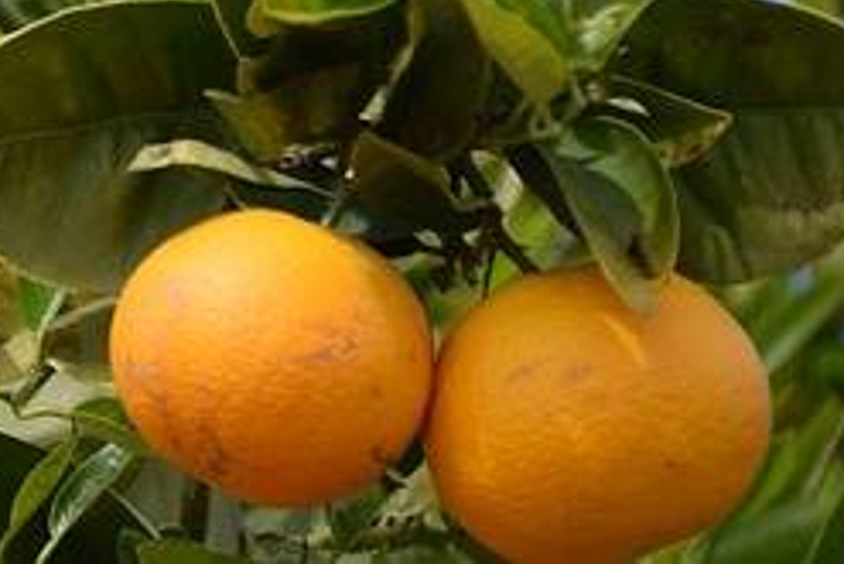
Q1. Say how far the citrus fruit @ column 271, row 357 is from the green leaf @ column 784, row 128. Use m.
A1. Somewhere around 0.14 m.

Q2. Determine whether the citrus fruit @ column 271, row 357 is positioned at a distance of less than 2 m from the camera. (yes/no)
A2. yes

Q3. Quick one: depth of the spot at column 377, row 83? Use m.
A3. About 1.25 m from the camera.

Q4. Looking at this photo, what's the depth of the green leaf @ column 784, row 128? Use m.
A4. About 1.24 m.

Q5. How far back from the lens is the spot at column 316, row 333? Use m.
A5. The depth is 1.19 m.

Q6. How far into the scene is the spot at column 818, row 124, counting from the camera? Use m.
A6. It's about 1.23 m away.

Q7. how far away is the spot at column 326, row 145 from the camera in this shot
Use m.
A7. The camera is 1.26 m from the spot at column 326, row 145.

